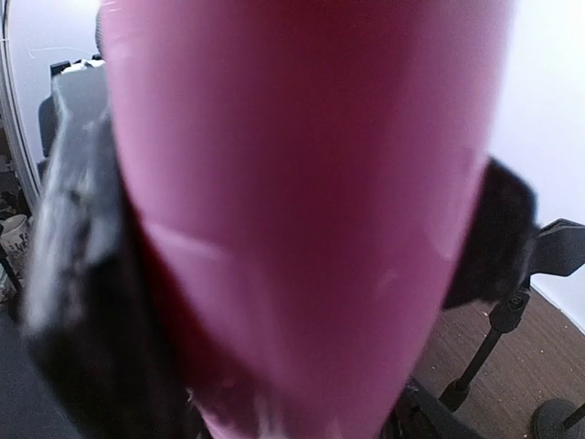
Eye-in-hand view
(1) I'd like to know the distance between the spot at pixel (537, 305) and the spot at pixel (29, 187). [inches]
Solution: 42.9 inches.
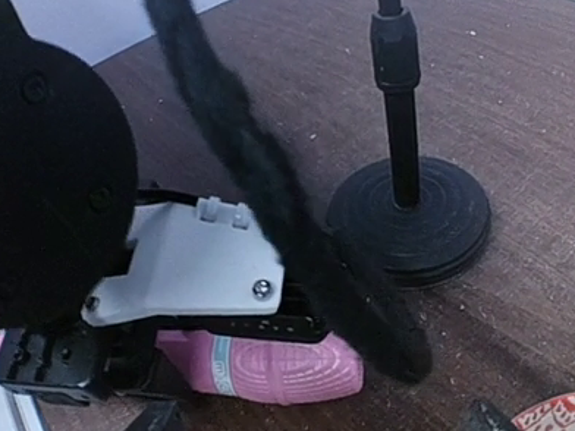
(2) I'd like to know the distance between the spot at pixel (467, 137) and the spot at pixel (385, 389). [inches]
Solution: 8.7 inches.
